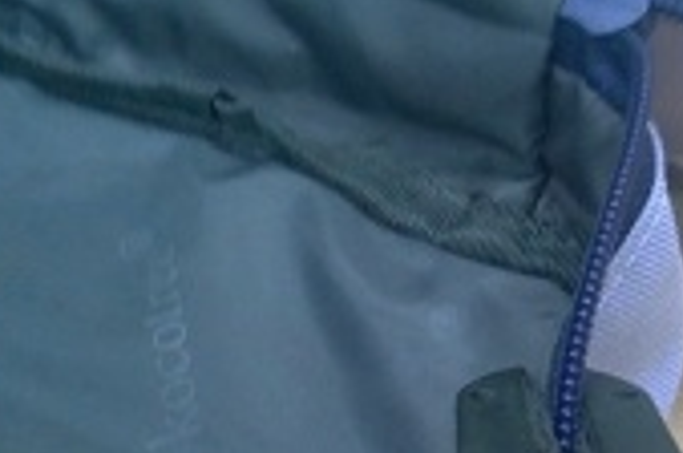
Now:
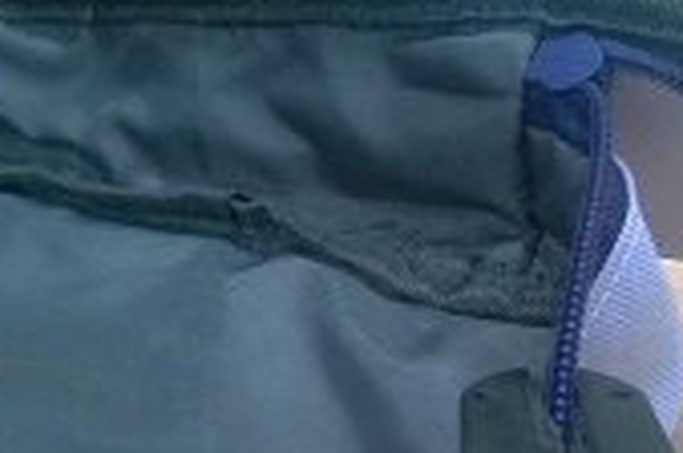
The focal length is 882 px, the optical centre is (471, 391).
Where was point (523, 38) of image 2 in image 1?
moved
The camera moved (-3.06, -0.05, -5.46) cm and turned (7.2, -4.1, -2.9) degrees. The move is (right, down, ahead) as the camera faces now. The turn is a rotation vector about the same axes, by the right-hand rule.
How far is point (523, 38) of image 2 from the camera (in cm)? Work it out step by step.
Match in image 1: it moved, so can't triangulate
Depth ~ 17.5 cm
